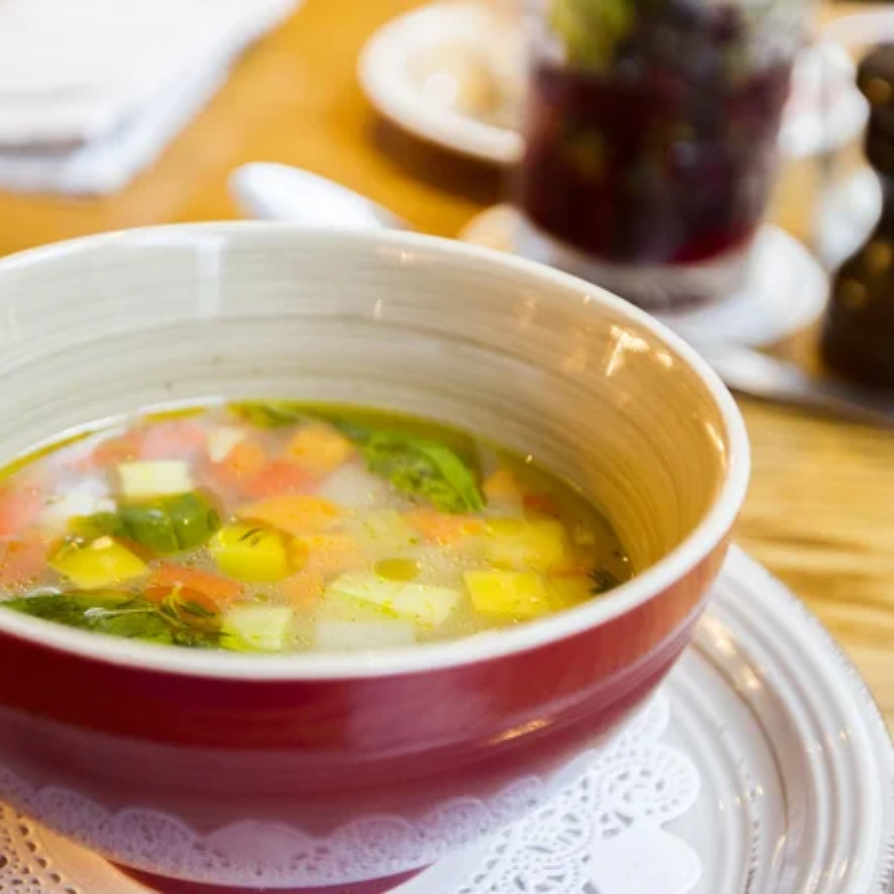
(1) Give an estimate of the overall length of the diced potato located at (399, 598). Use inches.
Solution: 0.8 in
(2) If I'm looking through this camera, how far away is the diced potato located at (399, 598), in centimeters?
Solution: 32.7 cm
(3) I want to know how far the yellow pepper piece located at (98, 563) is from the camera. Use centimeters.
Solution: 33.7 cm
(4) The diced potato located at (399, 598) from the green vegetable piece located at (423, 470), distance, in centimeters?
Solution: 4.1 cm
